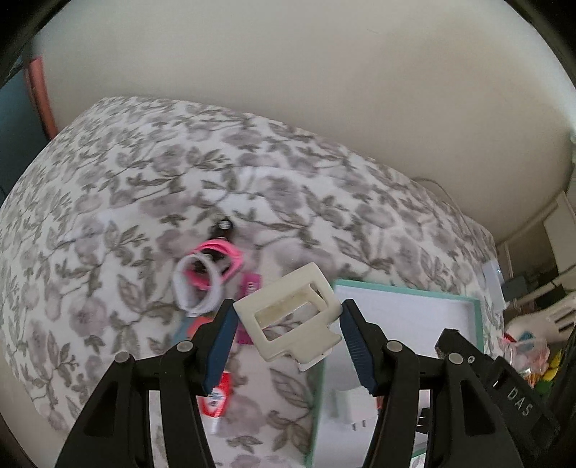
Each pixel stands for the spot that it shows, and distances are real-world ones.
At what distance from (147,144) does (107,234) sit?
0.661 feet

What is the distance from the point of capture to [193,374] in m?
0.066

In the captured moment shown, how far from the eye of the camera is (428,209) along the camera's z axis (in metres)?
0.373

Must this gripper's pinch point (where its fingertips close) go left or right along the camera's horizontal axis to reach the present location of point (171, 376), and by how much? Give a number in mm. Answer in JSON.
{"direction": "left", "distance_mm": 39}

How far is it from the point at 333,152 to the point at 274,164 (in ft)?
0.417

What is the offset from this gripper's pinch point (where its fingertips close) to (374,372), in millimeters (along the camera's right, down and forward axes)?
(32, 11, -63)

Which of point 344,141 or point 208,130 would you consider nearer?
point 208,130

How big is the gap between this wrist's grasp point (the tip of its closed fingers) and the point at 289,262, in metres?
0.137

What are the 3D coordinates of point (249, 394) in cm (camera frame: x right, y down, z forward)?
(-3.9, 15.3, 19.1)

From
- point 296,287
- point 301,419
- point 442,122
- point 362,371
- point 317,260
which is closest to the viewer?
point 362,371

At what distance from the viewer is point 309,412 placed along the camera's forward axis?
0.626 ft

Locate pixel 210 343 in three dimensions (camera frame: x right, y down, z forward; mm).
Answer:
(-31, 39, 79)

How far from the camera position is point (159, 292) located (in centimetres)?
22.1

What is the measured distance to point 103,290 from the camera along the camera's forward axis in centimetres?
20.1

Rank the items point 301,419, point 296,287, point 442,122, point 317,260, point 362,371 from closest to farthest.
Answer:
point 362,371 < point 296,287 < point 301,419 < point 317,260 < point 442,122

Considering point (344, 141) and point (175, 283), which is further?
point (344, 141)

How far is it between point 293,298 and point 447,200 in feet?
1.680

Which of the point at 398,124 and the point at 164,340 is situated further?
the point at 398,124

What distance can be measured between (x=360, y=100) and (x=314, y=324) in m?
0.423

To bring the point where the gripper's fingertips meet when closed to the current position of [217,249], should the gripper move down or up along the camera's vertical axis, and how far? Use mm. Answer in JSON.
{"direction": "up", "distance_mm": 33}

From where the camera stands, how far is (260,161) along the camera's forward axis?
13.46 inches

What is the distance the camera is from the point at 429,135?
34.4cm

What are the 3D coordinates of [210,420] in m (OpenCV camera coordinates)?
(-0.075, 0.169, 0.158)

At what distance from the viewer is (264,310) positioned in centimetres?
11.7

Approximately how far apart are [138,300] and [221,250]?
0.122 m

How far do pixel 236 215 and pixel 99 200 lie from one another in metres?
0.239

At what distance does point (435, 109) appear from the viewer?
29.5 cm
